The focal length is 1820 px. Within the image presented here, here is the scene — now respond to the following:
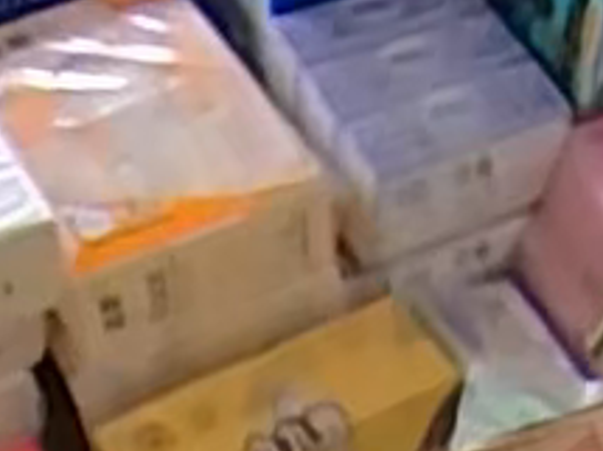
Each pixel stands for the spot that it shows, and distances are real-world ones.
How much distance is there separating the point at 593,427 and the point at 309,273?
0.357 m

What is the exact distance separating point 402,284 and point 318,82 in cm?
17.5

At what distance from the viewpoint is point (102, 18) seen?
1.514m

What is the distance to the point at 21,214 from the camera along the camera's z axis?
4.079ft

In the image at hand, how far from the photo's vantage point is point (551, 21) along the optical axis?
1462 millimetres

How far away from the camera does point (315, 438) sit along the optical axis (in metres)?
1.351

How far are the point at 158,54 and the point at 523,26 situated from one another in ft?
0.976

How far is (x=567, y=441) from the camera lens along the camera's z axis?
109.2cm

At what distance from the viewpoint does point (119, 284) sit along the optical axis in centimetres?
133.3

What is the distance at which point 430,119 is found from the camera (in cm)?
141.4

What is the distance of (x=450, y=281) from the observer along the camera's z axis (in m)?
1.488

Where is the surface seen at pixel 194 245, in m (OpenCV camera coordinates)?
(-0.079, 0.014, 1.350)

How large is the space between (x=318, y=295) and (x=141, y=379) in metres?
0.152

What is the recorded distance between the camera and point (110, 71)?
1.473 m

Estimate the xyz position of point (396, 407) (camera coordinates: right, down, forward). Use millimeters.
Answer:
(71, 136, 1361)

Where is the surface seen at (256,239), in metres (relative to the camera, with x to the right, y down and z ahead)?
(-0.033, 0.010, 1.360)

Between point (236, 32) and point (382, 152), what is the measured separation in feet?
0.662
